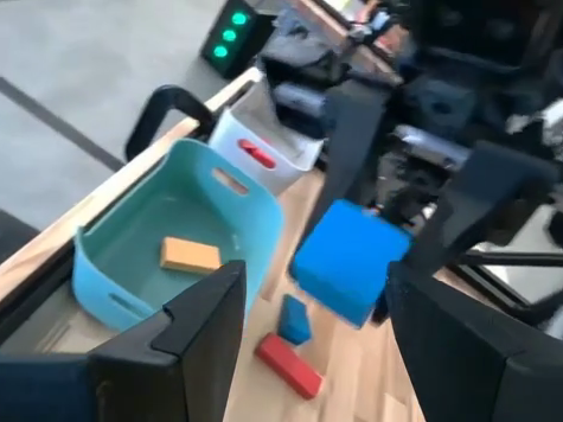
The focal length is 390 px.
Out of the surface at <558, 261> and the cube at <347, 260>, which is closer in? the cube at <347, 260>
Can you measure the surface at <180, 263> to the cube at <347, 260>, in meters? about 0.280 m
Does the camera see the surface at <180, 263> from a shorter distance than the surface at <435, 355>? no
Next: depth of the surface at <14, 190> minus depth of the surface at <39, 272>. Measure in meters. about 0.943 m
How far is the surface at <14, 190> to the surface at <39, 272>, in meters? about 1.164 m
